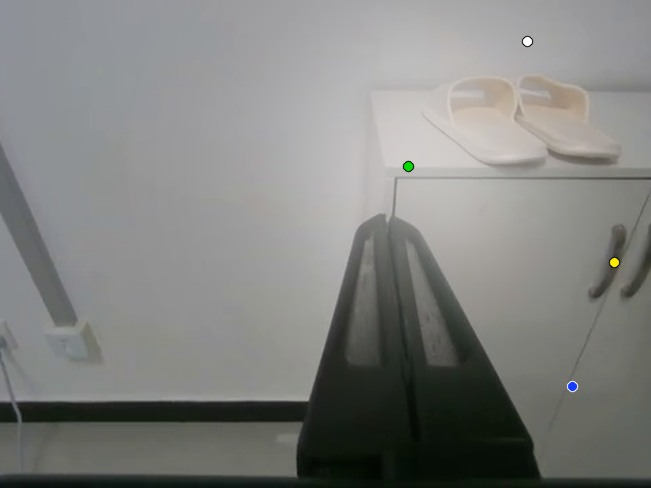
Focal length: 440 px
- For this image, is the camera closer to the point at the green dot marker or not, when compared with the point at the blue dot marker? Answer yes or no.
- Yes
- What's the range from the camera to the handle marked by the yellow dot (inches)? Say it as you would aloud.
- Thirteen inches
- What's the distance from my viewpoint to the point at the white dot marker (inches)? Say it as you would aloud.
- Eighteen inches
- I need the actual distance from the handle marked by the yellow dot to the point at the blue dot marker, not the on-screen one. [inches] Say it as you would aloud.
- Six inches
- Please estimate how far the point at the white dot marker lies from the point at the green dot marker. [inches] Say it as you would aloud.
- Eleven inches
